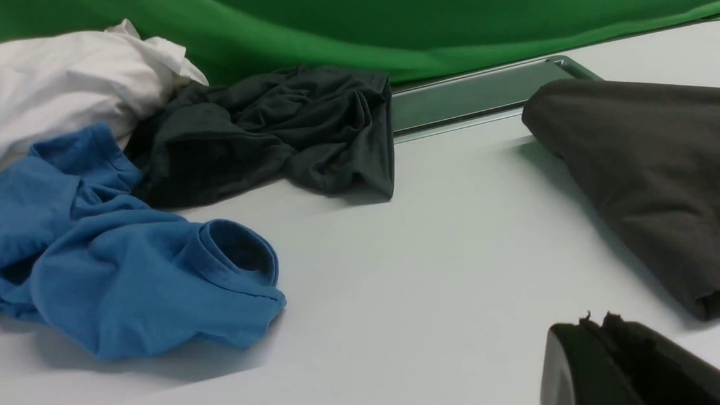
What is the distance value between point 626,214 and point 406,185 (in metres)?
0.18

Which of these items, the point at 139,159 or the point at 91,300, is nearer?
the point at 91,300

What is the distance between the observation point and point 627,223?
1.171 ft

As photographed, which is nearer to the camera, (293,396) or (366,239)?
(293,396)

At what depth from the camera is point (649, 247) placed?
339mm

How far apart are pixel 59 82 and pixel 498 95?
399 mm

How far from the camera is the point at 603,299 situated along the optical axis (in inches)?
13.12

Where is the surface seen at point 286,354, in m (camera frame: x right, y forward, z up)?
(-0.043, 0.342, -0.090)

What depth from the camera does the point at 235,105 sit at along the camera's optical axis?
563 mm

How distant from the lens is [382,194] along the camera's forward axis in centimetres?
47.1

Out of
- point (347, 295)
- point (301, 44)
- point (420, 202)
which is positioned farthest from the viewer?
point (301, 44)

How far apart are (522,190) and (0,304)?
0.38 m

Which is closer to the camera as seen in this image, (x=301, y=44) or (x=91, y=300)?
(x=91, y=300)

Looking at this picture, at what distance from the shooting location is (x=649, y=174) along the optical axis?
1.195ft

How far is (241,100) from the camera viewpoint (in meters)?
0.56

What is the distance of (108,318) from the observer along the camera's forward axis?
349mm

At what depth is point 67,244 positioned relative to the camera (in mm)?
379

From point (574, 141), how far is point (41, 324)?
396 millimetres

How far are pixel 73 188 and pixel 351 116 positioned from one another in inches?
9.38

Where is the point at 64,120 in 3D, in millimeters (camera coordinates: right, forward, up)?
(-240, 483, 66)

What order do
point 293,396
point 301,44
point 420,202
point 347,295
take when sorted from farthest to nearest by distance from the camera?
point 301,44 → point 420,202 → point 347,295 → point 293,396

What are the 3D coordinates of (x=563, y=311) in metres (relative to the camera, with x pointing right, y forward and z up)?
(0.117, 0.331, -0.063)

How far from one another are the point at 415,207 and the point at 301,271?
105mm
